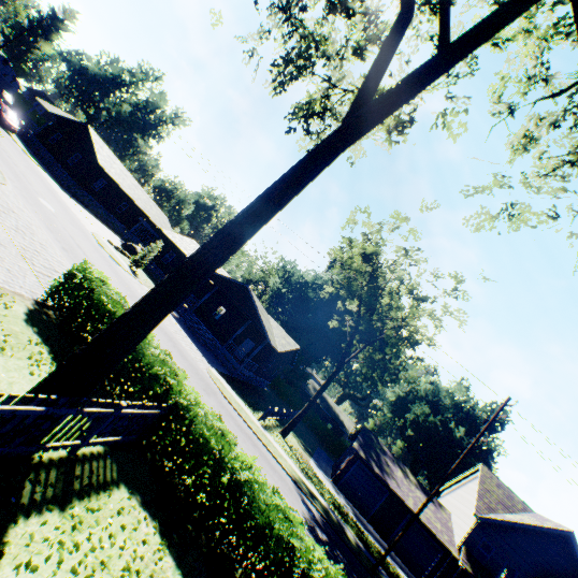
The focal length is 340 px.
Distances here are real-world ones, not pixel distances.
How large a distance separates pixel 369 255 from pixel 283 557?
74.5 ft

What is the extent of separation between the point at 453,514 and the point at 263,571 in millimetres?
33750

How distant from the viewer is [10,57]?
228ft

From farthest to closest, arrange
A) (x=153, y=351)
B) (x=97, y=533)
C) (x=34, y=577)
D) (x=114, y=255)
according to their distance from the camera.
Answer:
(x=114, y=255)
(x=153, y=351)
(x=97, y=533)
(x=34, y=577)

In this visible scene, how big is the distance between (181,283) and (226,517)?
5.42 meters

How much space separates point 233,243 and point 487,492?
37100 mm

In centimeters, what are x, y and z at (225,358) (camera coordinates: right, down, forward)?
(-677, 719, 3679)

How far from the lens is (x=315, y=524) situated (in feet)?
55.8

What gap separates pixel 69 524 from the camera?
564cm

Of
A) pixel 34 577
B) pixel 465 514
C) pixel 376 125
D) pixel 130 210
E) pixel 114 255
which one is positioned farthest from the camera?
pixel 130 210

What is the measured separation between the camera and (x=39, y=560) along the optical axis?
4843 millimetres

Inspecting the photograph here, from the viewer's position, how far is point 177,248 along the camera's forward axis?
41.9 metres

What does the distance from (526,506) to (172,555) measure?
128 feet

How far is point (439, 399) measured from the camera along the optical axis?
222 feet

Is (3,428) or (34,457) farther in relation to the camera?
(34,457)

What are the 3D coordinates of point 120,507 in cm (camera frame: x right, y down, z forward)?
(-325, 419, 689)

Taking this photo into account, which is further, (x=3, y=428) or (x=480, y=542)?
(x=480, y=542)

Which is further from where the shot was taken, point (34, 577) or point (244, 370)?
point (244, 370)

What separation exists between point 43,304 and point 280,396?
151 ft

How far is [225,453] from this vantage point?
8.61m

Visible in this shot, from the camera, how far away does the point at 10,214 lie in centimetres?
1458

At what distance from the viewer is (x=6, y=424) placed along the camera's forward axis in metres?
4.97

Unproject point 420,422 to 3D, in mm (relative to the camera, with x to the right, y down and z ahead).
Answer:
(22620, 22782, 60846)
